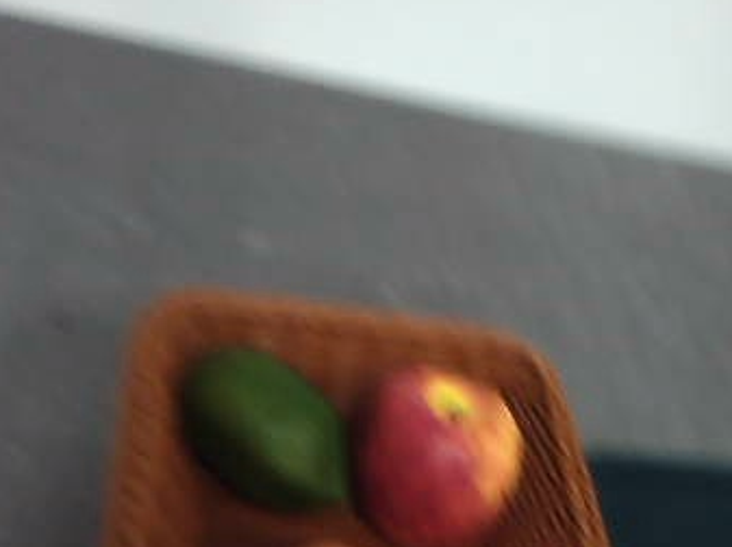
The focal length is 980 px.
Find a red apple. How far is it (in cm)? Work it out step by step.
Position in the image: (439, 446)
Endpoints: (357, 459), (520, 459)
Apparent span = 520 - 357 = 163 px
Actual span ≈ 6.9 cm
Depth = focal length * actual span / apparent span = 980 * 6.9 / 163 = 41.5 cm
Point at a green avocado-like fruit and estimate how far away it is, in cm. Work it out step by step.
Position in the image: (266, 430)
Endpoints: (185, 434), (343, 425)
Apparent span = sqrt((343 - 185)^2 + (434 - 425)^2) = 158 px
Actual span ≈ 6.7 cm
Depth = focal length * actual span / apparent span = 980 * 6.7 / 158 = 41.6 cm
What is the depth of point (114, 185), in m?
0.567
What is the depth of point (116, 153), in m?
0.588
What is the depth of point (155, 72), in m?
0.658
